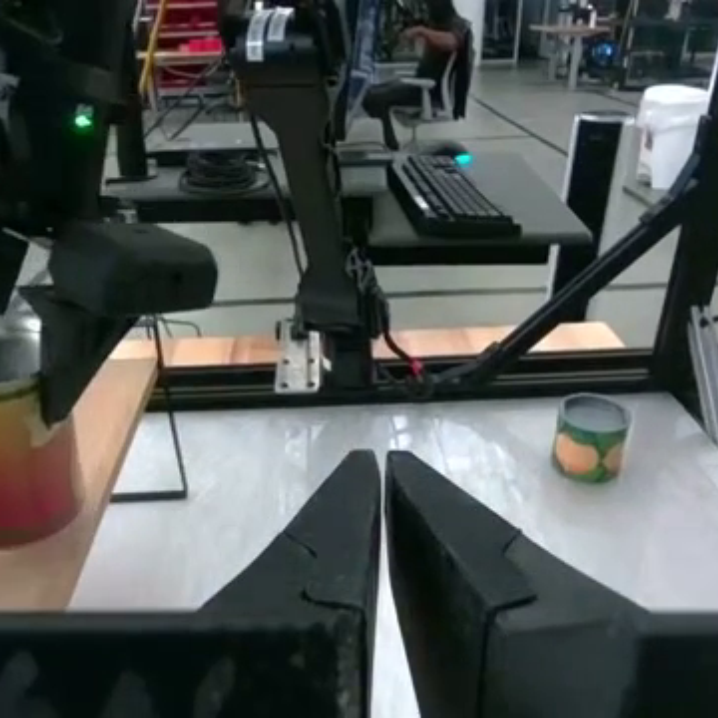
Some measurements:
what's the real distance the orange can at <4, 455> to the greenish can at <593, 419>
Roughly is fine.
Approx. 485mm.
How wide is the greenish can at <593, 419>, for grasping purposes? Roughly is fine.
Approx. 57mm.
which is nearer, the greenish can at <593, 419> or the orange can at <4, 455>
The orange can.
What would a ruler say the greenish can at <593, 419> is, lengthwise? Roughly is fine.
Approx. 83mm.
